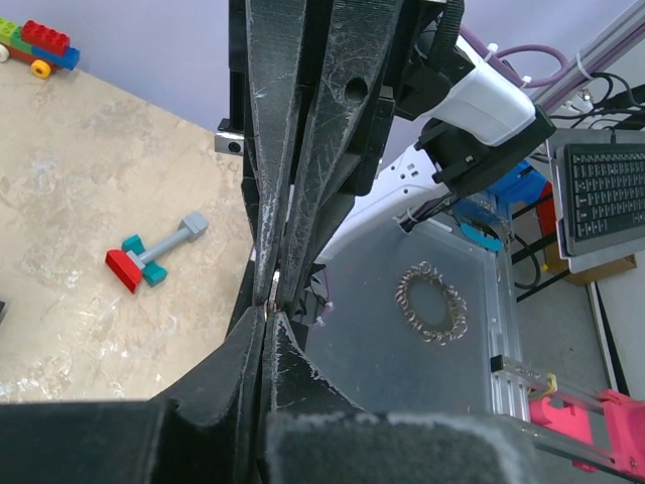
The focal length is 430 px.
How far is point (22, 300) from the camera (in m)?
0.551
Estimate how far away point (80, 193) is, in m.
0.655
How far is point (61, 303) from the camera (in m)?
0.570
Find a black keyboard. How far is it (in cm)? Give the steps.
Pixel: (617, 182)
Edges: (614, 144), (616, 231)
Size in the image = √((616 - 614)² + (231 - 144)²) = 87 px
Physical size ≈ 12.7 cm
Depth = focal length × physical size / size in the image = 430 × 12.7 / 87 = 62.8 cm
